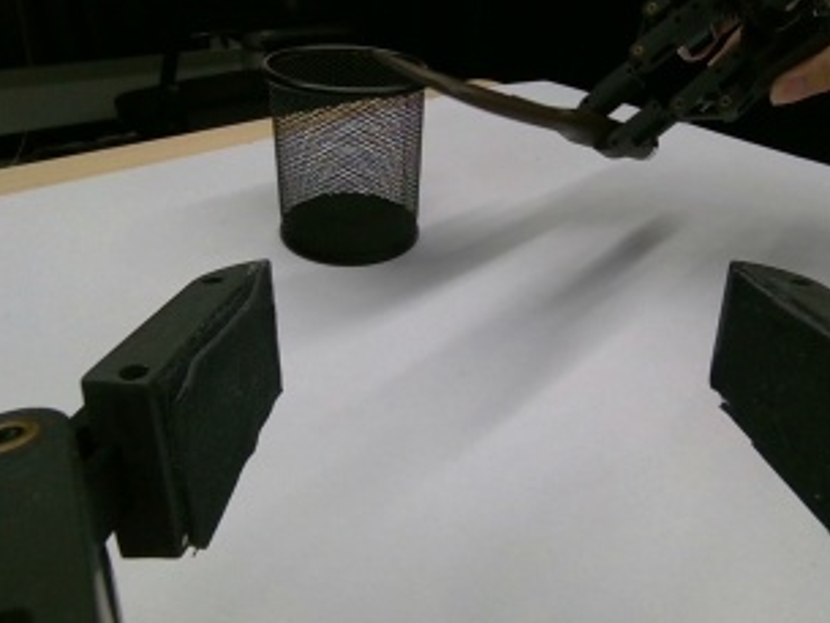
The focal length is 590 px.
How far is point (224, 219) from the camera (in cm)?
36.5
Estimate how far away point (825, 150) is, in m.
1.08
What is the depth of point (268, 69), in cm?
29.0
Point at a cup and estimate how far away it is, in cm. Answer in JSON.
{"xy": [346, 104], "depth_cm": 27.9}
